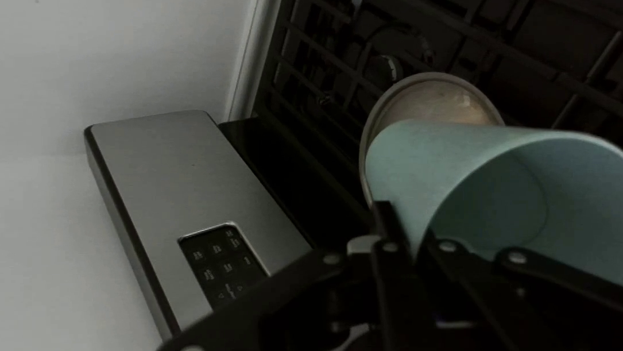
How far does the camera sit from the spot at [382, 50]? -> Approximately 530 mm
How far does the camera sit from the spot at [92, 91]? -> Approximately 667 mm
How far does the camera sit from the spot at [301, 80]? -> Approximately 654 mm
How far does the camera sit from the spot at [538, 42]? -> Approximately 378 mm
